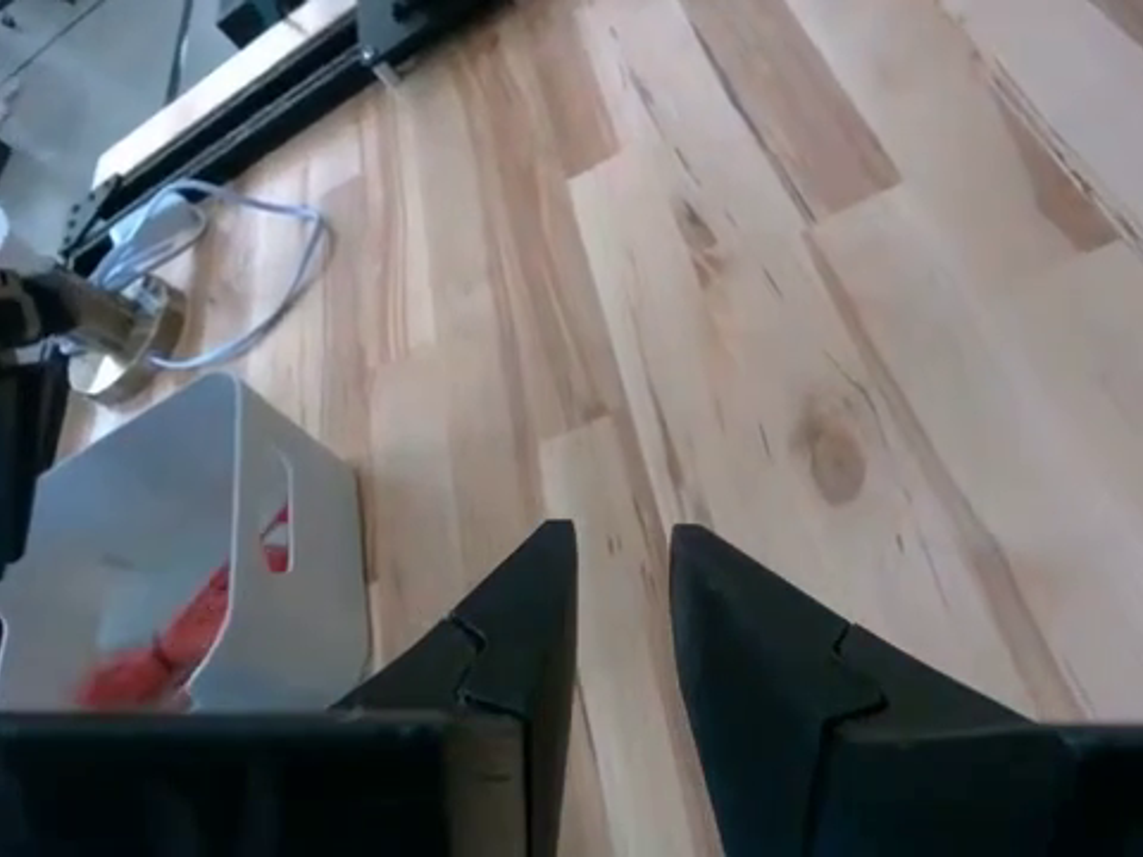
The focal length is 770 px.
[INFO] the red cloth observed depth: 14.8 inches.
